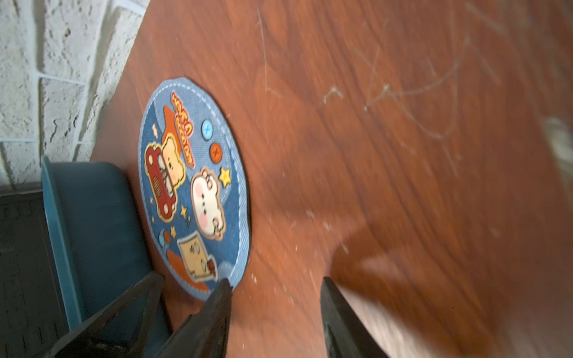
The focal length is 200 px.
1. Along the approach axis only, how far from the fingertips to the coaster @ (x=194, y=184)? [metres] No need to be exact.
0.08
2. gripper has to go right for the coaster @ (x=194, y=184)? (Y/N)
N.
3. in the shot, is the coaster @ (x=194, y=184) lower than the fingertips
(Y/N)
N.
